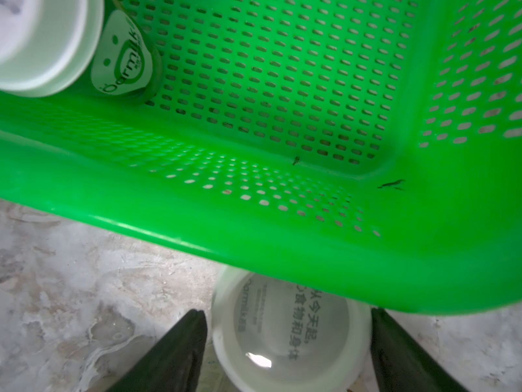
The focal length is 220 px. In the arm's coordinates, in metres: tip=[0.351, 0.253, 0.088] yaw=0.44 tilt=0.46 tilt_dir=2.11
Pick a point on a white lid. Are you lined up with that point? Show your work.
White lid: pixel (292, 334)
Where the gripper would land: (288, 319)
Offset right in the image ≈ 0.002 m
Offset up in the image ≈ -0.007 m
Image right, in the arm's axes = (cos(yaw), sin(yaw)) = (cos(0.44), sin(0.44)) = (0.905, 0.426)
Image up, in the arm's axes = (-sin(yaw), cos(yaw)) = (-0.426, 0.905)
Move = offset right × image right + offset up × image up = 0.002 × (0.905, 0.426) + (-0.007) × (-0.426, 0.905) = (0.005, -0.005) m
New position = tip + move = (0.351, 0.253) + (0.005, -0.005) = (0.356, 0.248) m
Length of the move = √(0.005² + (-0.005)²) = 0.007 m
Lined up (within 0.02 m)? 0.007 < 0.02, so yes
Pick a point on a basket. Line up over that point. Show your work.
Basket: pixel (364, 150)
Where the gripper would land: (288, 319)
Offset right in the image ≈ 0.050 m
Offset up in the image ≈ 0.079 m
Image right, in the arm's axes = (cos(yaw), sin(yaw)) = (cos(0.44), sin(0.44)) = (0.905, 0.426)
Image up, in the arm's axes = (-sin(yaw), cos(yaw)) = (-0.426, 0.905)
Move = offset right × image right + offset up × image up = 0.050 × (0.905, 0.426) + 0.079 × (-0.426, 0.905) = (0.012, 0.093) m
New position = tip + move = (0.351, 0.253) + (0.012, 0.093) = (0.363, 0.346) m
Length of the move = √(0.012² + 0.093²) = 0.094 m
Lined up to begin with (within 0.02 m)? 0.094 ≥ 0.02, so no
